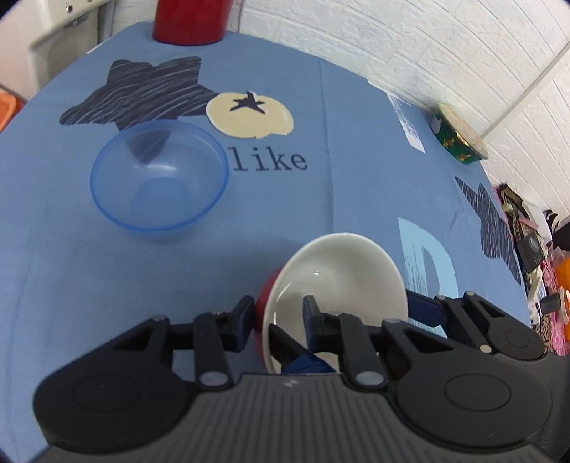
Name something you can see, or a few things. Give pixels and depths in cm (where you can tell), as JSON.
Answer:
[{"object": "red jug", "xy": [191, 20], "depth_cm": 29.4}, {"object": "green tin", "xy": [459, 138], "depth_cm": 42.2}, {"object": "blue printed tablecloth", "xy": [356, 124], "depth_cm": 36.0}, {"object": "clear blue bowl", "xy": [160, 181]}]

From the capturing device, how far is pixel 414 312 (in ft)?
0.540

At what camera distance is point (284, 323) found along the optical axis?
0.165 meters

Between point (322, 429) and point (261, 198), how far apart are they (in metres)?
0.207

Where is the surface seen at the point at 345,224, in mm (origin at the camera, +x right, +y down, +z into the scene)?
(49, -12, 256)

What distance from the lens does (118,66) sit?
0.251m

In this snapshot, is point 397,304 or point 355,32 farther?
point 355,32

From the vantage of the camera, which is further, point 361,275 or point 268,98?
point 268,98

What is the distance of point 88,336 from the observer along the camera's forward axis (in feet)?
0.427

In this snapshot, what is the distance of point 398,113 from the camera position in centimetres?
45.0

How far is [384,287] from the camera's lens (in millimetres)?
171

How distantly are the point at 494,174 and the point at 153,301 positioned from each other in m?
0.931

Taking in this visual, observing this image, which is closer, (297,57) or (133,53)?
(133,53)

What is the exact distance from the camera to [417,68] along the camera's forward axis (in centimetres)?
44.5

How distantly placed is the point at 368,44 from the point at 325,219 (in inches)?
16.78

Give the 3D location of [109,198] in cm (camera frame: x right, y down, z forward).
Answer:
(-13.5, -2.8, 15.9)

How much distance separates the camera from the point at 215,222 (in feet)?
0.677

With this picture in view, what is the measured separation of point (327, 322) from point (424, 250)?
0.746ft
